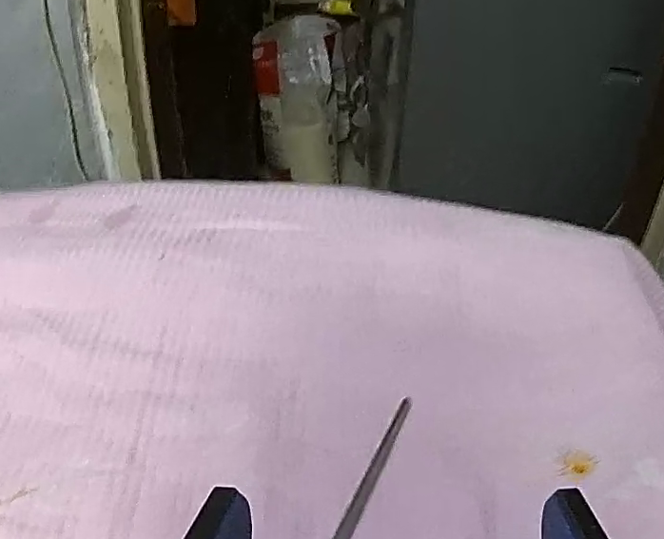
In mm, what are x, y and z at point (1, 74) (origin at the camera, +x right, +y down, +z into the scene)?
(-385, -236, 578)

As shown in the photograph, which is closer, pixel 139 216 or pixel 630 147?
pixel 139 216

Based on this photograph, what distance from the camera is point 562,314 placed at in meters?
0.246

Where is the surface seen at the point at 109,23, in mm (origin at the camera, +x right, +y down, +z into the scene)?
(-242, -269, 563)

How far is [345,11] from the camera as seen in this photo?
1.572m

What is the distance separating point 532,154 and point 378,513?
952mm

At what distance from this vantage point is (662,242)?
2.329 ft

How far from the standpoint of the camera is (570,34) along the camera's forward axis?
86.8 cm

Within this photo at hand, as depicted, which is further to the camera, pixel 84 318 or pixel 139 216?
pixel 139 216

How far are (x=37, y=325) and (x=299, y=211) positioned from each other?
5.29 inches

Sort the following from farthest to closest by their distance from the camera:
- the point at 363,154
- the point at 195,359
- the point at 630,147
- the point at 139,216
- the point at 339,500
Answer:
the point at 363,154 → the point at 630,147 → the point at 139,216 → the point at 195,359 → the point at 339,500

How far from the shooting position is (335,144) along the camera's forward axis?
1.593m

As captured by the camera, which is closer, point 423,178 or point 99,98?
point 99,98

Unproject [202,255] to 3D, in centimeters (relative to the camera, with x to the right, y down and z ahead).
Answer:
(-5.9, -0.7, 26.2)

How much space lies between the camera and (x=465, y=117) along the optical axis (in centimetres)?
97.0

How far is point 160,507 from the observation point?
0.175m

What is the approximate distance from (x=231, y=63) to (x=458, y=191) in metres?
0.657

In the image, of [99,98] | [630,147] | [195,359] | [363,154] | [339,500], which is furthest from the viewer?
[363,154]

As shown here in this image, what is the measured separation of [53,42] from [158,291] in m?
0.474

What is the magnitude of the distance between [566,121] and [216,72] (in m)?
0.823

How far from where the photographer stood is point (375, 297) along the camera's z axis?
0.815 feet

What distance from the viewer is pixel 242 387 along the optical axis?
213mm

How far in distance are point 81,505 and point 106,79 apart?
1.783ft
